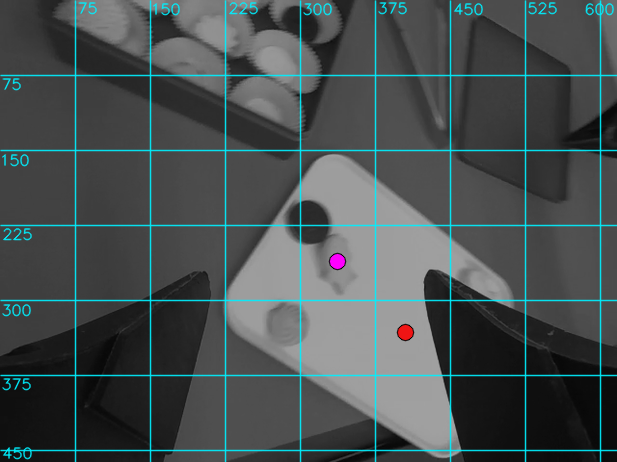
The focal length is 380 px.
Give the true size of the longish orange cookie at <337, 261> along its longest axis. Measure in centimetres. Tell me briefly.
Roughly 6.1 cm at its longest.
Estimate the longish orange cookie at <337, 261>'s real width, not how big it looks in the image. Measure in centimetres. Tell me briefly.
Around 3.5 cm, I'd say.
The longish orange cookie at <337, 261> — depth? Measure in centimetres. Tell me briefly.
Its depth is about 38.8 cm.
